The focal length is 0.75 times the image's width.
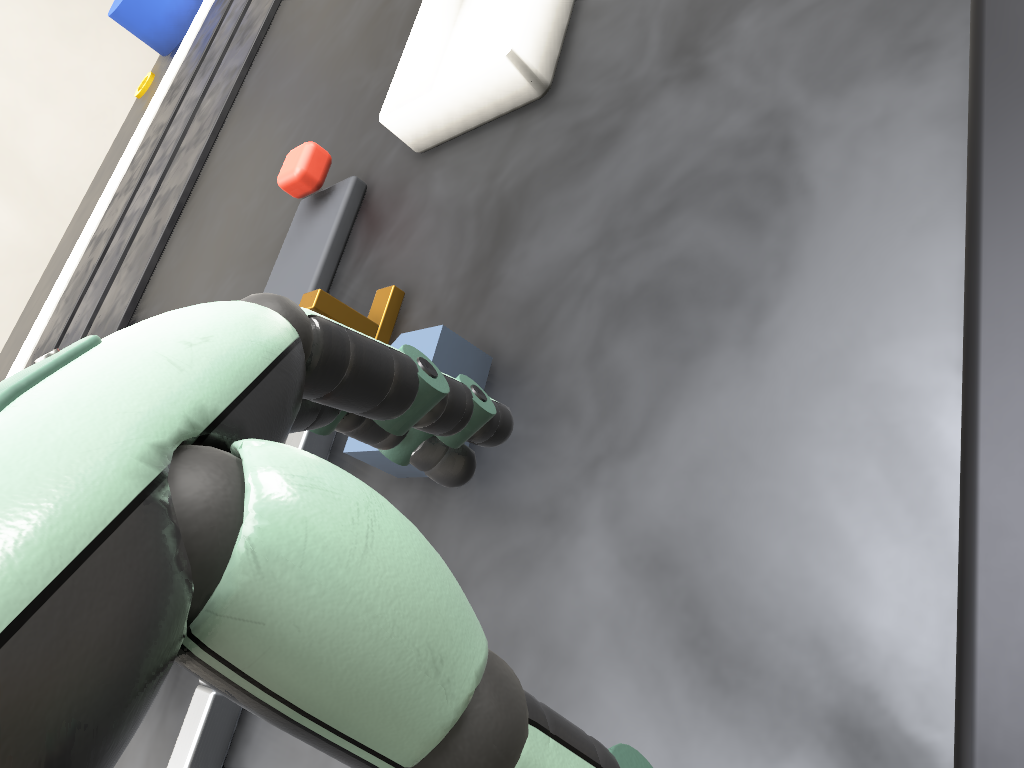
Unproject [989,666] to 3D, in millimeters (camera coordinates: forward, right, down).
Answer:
(139, 86, 51)

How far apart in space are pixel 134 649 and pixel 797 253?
214 millimetres

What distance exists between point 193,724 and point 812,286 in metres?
0.282

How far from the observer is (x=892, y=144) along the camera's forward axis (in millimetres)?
225

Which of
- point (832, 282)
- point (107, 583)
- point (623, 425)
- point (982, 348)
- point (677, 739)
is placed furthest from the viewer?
point (623, 425)

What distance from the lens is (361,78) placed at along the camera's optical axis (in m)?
0.549

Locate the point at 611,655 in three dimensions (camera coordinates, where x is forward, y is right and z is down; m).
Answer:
(0.214, 0.028, 0.075)

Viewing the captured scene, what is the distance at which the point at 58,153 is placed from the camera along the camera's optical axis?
167.7 centimetres

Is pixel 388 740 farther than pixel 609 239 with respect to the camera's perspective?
No

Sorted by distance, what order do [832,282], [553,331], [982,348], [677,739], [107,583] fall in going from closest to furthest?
[107,583]
[982,348]
[677,739]
[832,282]
[553,331]

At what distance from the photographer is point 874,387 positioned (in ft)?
0.646

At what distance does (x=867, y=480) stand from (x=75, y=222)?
1134 millimetres

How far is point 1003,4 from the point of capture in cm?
19.7

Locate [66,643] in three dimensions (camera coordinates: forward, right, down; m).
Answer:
(0.056, -0.032, 0.019)

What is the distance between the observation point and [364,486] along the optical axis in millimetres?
85

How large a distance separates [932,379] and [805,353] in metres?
0.034

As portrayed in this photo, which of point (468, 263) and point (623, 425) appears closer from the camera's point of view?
point (623, 425)

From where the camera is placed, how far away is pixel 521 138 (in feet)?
1.201

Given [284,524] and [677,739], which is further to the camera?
[677,739]

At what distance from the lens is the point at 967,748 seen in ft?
0.446

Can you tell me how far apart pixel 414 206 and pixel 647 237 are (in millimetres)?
170

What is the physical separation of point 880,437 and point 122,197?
0.903 m

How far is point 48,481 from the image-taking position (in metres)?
0.063
